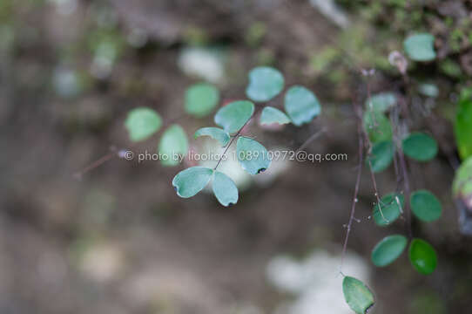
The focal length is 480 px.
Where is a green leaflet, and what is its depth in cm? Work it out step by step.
Position in the image: (172, 146)
Endpoints: (168, 165), (178, 125)
Size in pixels = √((178 − 168)² + (165 − 125)²) = 41 px
True size ≈ 1.6 cm
Distance from the camera = focal length × true size ÷ size in pixels = 480 × 1.6 ÷ 41 = 18.7 cm
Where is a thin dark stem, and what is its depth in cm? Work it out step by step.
Position in the image: (355, 189)
Endpoints: (341, 271), (360, 121)
Size in pixels = √((360 − 341)² + (271 − 121)²) = 151 px
True size ≈ 5.3 cm
Distance from the camera = focal length × true size ÷ size in pixels = 480 × 5.3 ÷ 151 = 16.8 cm
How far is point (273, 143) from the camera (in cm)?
23.3
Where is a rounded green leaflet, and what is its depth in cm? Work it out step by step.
Position in the image: (234, 115)
Endpoints: (218, 125), (253, 104)
Size in pixels = √((253 − 218)² + (125 − 104)²) = 41 px
True size ≈ 1.4 cm
Distance from the camera = focal length × true size ÷ size in pixels = 480 × 1.4 ÷ 41 = 16.4 cm
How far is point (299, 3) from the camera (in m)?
0.211
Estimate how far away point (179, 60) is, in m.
0.263
